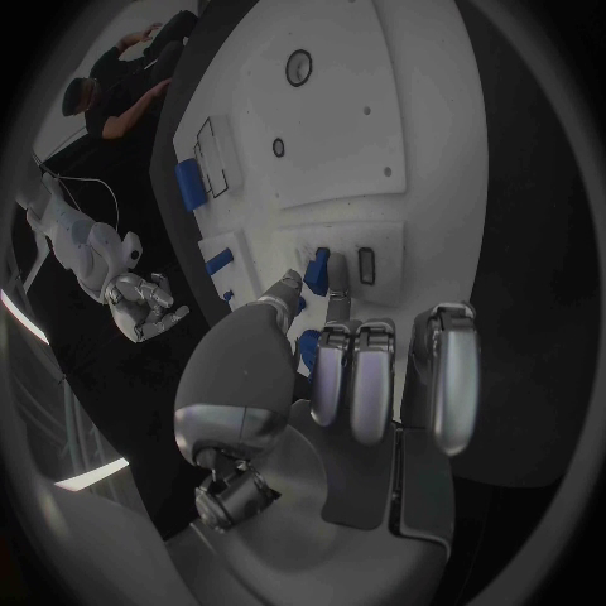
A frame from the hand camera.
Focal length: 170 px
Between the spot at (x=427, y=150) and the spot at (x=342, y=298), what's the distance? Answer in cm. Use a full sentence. The real-world distance between the spot at (x=427, y=150) and the spot at (x=342, y=298) is approximately 9.9 cm.
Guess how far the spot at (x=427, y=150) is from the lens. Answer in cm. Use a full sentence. From where the picture was taken, the spot at (x=427, y=150) is about 6.4 cm away.
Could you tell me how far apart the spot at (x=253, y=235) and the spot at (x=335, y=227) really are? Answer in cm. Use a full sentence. The vector from the spot at (x=253, y=235) to the spot at (x=335, y=227) has a length of 11.3 cm.
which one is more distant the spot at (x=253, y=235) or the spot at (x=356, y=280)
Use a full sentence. Between the spot at (x=253, y=235) and the spot at (x=356, y=280), the one lying at greater depth is the spot at (x=253, y=235).
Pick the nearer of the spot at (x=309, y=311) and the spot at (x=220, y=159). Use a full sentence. Comparing the spot at (x=309, y=311) with the spot at (x=220, y=159), the nearer to the camera is the spot at (x=220, y=159).
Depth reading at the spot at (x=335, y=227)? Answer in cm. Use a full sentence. From the lens, the spot at (x=335, y=227) is about 11.8 cm away.
